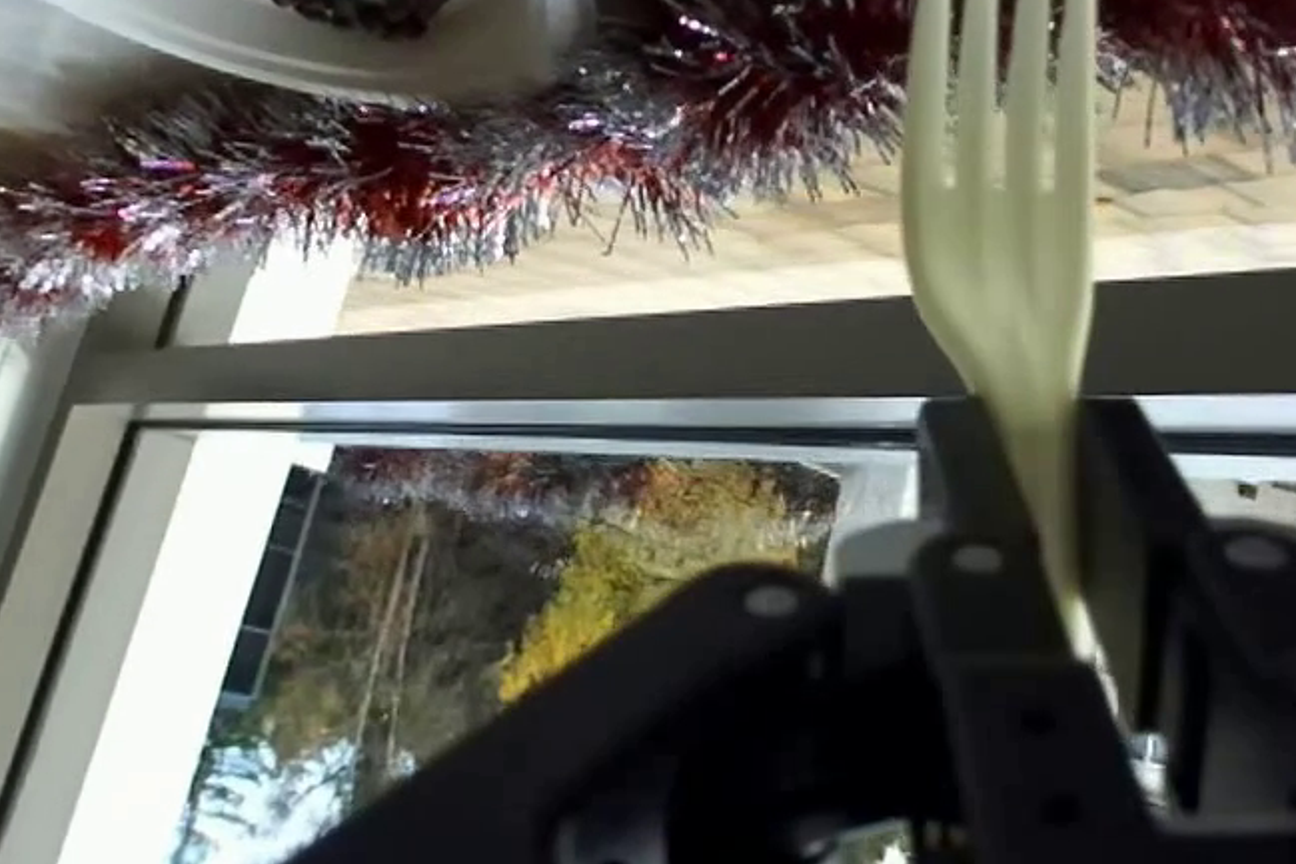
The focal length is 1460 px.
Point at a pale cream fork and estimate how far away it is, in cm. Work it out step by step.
Position in the image: (1003, 190)
Endpoints: (911, 283), (1093, 283)
Size in pixels = 1093 - 911 = 182 px
Physical size ≈ 2.1 cm
Distance = focal length · physical size / size in pixels = 1460 · 2.1 / 182 = 16.8 cm
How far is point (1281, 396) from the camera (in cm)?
47.5
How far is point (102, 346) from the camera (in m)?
1.158
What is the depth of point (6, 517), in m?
1.160
